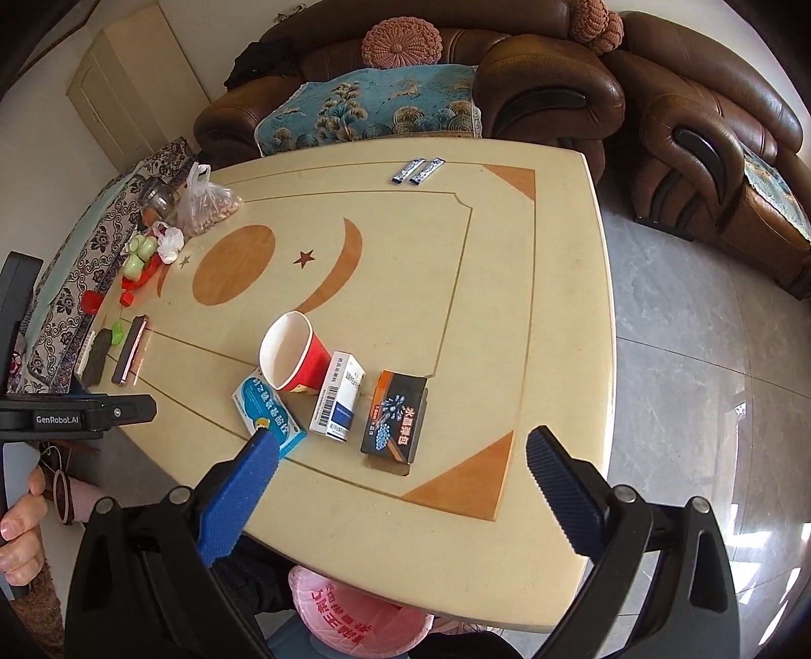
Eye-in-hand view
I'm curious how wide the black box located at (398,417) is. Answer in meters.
0.054m.
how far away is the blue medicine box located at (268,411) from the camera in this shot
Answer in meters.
0.345m.
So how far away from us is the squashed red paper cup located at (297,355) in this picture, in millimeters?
305mm.
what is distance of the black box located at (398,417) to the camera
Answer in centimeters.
30.8cm.
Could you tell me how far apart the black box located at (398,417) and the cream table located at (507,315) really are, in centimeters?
18.0cm.
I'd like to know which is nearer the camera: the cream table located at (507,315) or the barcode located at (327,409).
The barcode.
